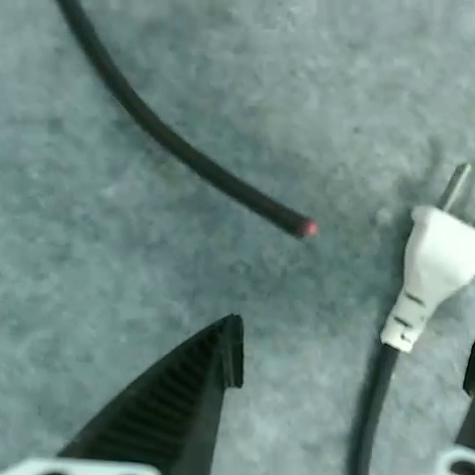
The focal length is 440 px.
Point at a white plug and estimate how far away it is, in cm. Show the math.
Position in the image: (448, 249)
Edge pixels: (411, 234), (466, 284)
Size in pixels = sqrt((466 - 411)^2 + (284 - 234)^2) = 74 px
Physical size ≈ 2.1 cm
Depth = focal length * physical size / size in pixels = 440 * 2.1 / 74 = 12.5 cm
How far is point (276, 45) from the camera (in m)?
0.127
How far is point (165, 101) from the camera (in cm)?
12.3
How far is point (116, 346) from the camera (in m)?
0.119
